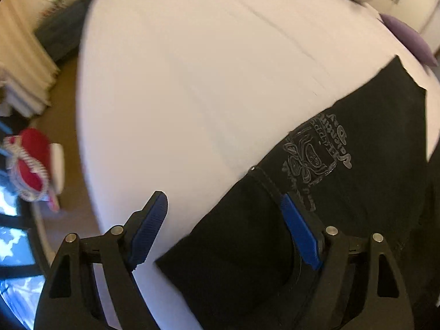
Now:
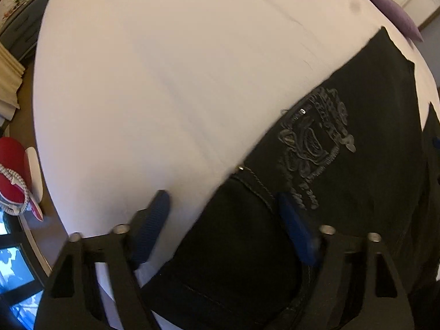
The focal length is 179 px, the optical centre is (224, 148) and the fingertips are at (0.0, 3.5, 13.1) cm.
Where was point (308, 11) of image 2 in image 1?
[321, 45]
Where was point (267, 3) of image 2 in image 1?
[283, 38]
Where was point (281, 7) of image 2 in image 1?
[296, 42]
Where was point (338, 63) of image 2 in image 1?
[342, 93]
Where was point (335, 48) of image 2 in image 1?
[342, 79]
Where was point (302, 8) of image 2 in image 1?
[316, 42]
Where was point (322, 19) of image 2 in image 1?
[334, 52]
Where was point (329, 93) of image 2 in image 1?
[328, 117]
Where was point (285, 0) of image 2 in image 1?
[301, 35]
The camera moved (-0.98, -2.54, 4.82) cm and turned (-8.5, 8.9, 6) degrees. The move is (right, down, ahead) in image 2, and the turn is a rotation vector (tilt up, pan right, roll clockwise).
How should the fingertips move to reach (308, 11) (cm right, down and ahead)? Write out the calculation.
Match in image 1: (321, 45)
Lens distortion: too large to triangulate
Depth by eye ≈ 17.7 cm
Right of the camera ≈ 11.9 cm
Down from the camera ≈ -19.3 cm
From the fingertips = (right, down, depth) − fingertips = (11.9, -19.3, 17.7) − (0.0, 3.5, 13.1) = (11.9, -22.8, 4.6) cm
Is that point where the fingertips would close? no
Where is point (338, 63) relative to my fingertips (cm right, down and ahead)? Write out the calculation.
Match in image 1: (342, 93)
Lens distortion: large, but it has little effect on this depth
With the camera's turn undone = (342, 93) rotated by (8.5, -8.9, -6) degrees = (304, 58)
Parallax in x = 304 − 338 = -34 px
Pixels from centre = 304 − 224 = 80 px
Depth = (focal length × move right − pixels from centre × move ahead) / parallax = (179 × (-0.98) − 80 × 4.82) / (-34) = (-175.42 − 385.6) / (-34) = -561.02 / (-34) = 16.5 cm
Right of the camera ≈ 13.6 cm
Down from the camera ≈ -10.1 cm
From the fingertips = (right, down, depth) − fingertips = (13.6, -10.1, 16.5) − (0.0, 3.5, 13.1) = (13.6, -13.6, 3.4) cm
Is that point where the fingertips would close? no
